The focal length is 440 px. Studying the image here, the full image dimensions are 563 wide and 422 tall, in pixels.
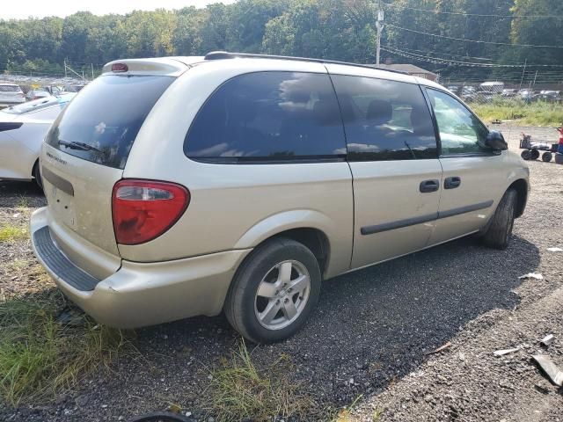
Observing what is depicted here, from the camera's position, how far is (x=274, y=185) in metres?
2.60

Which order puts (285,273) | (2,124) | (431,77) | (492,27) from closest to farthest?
1. (285,273)
2. (2,124)
3. (431,77)
4. (492,27)

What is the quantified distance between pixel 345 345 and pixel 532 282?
220 cm

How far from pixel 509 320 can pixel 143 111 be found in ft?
9.84

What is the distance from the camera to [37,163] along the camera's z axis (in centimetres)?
620

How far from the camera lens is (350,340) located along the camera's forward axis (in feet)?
9.82

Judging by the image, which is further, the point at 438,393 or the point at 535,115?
the point at 535,115

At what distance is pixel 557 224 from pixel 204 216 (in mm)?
5408

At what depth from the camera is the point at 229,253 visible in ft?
8.21

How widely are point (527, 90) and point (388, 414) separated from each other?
47.7 meters

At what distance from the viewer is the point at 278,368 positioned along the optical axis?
265 cm

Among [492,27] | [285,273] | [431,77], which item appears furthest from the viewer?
[492,27]

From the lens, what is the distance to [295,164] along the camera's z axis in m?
2.74

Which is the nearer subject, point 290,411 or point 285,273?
point 290,411

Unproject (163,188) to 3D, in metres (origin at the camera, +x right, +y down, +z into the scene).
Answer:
(-0.60, -0.11, 2.24)

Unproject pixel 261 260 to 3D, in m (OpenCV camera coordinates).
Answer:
(-0.12, 0.30, 2.66)

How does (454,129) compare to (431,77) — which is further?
(431,77)

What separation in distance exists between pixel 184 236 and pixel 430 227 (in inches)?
90.8

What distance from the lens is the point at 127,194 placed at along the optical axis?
7.32 ft

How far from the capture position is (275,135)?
271 cm

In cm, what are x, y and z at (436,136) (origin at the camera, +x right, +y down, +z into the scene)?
(132, -63, 375)

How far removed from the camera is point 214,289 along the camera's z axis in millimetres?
2525

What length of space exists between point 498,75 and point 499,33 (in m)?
13.7
